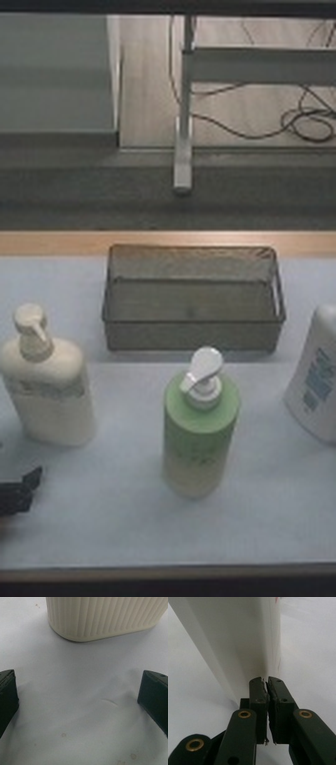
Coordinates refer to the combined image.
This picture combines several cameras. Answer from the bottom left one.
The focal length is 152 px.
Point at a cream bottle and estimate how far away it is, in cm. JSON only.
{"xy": [109, 618], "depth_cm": 10.4}
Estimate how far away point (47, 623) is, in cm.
12.8
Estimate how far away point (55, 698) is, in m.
0.10
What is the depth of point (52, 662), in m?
0.11
